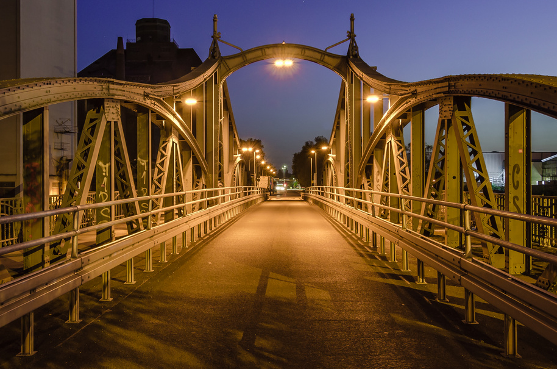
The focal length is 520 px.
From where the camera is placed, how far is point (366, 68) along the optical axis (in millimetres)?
19765

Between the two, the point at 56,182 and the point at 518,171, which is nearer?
the point at 518,171

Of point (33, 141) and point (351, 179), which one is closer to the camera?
point (33, 141)

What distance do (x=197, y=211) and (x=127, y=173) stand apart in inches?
182

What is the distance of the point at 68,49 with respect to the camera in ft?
170

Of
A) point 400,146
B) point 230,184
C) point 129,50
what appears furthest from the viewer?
point 129,50

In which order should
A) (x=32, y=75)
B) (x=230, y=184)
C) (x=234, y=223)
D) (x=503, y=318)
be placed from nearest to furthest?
1. (x=503, y=318)
2. (x=234, y=223)
3. (x=230, y=184)
4. (x=32, y=75)

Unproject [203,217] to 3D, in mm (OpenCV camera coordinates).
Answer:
(-2004, 852, 13827)

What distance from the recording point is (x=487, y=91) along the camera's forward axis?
6705 mm

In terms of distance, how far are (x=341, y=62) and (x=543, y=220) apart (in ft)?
67.7

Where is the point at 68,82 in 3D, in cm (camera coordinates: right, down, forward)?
(-274, -134, 661)

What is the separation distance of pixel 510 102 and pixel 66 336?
5.50 m

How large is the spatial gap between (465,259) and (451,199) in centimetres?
251

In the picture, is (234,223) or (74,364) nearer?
(74,364)

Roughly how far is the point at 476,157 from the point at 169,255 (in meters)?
6.54

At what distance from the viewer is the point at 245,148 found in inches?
1999

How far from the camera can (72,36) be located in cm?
5251

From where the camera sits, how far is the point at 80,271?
5755 mm

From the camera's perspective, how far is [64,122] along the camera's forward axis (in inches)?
2048

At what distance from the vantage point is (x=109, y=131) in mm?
8129

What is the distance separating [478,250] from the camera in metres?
9.97

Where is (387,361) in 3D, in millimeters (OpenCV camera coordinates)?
(962, 1570, 4848)

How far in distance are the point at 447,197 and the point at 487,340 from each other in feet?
9.82
